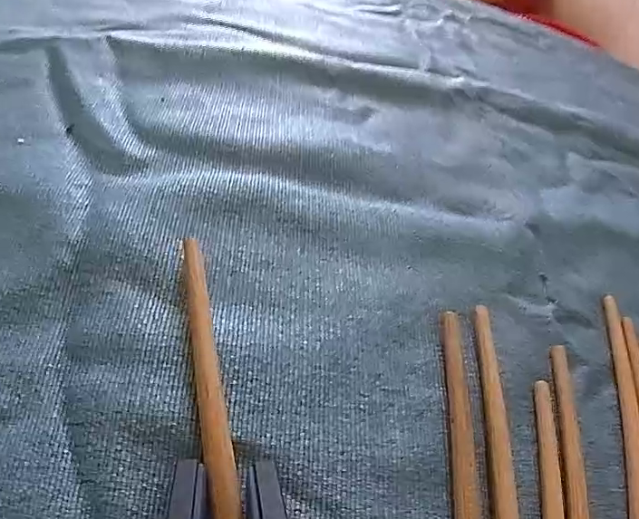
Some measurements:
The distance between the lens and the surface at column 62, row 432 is 12.0cm.
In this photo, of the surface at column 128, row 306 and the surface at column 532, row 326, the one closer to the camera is the surface at column 128, row 306.
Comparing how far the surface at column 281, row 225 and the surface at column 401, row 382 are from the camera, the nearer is the surface at column 401, row 382.
